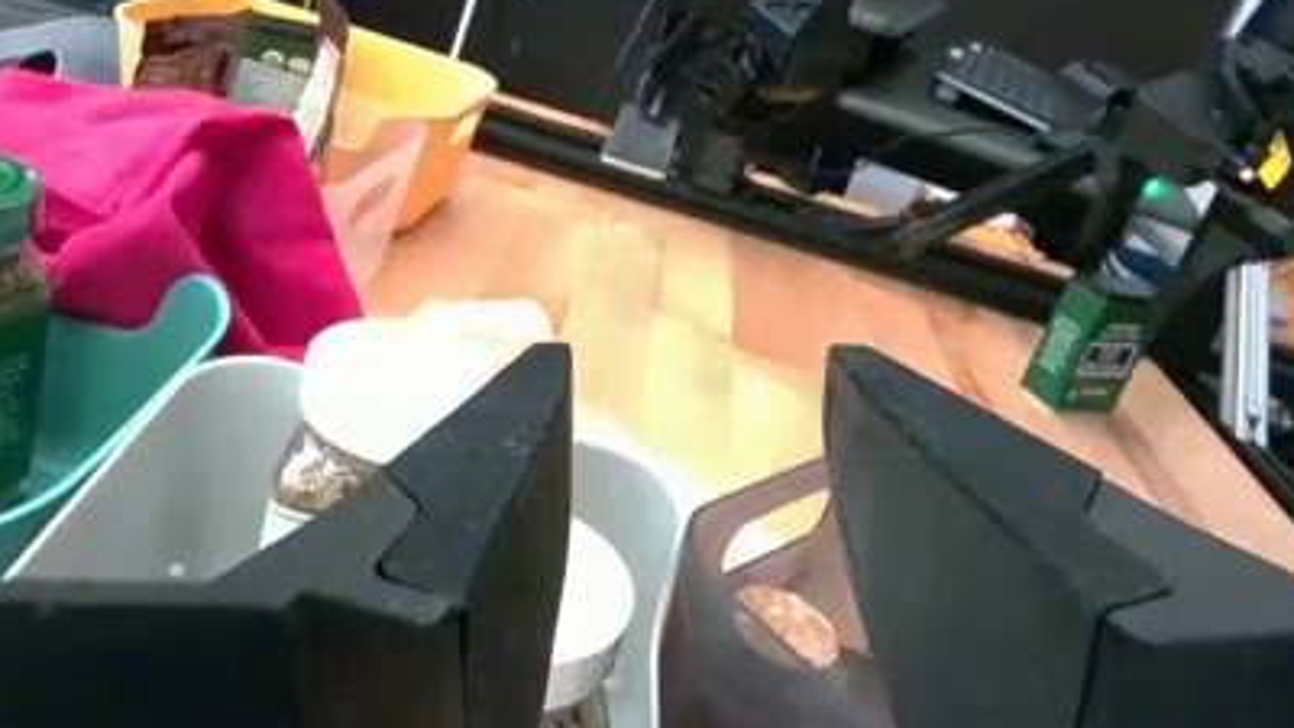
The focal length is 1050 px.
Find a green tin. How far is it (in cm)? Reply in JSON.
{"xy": [1104, 338], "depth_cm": 63.1}
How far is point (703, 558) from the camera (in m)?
0.277
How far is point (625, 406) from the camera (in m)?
0.514
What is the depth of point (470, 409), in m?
0.087
